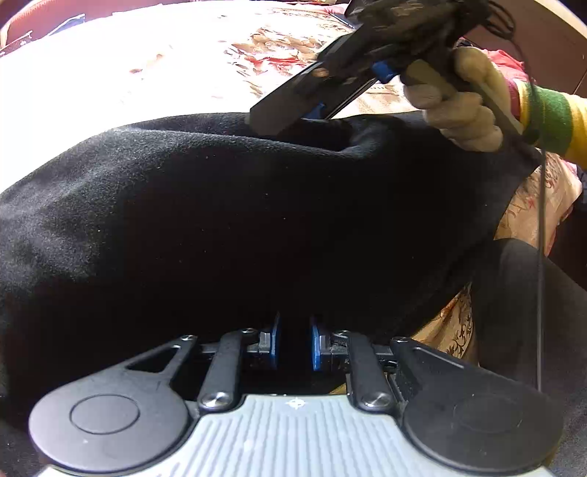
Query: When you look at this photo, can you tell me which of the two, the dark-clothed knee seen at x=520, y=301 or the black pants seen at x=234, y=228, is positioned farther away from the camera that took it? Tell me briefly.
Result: The more distant is the dark-clothed knee.
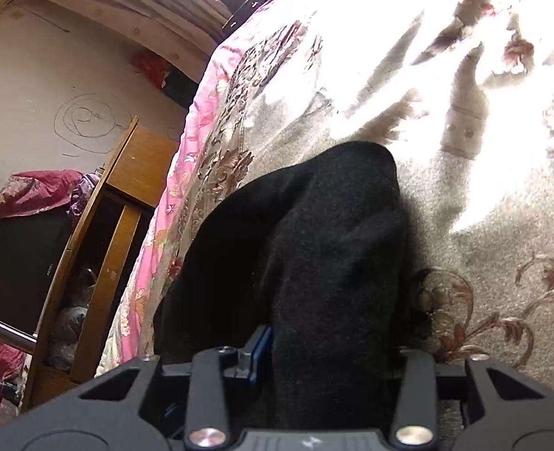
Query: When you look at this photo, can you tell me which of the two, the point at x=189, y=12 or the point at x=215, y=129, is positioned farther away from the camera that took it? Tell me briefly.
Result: The more distant is the point at x=189, y=12.
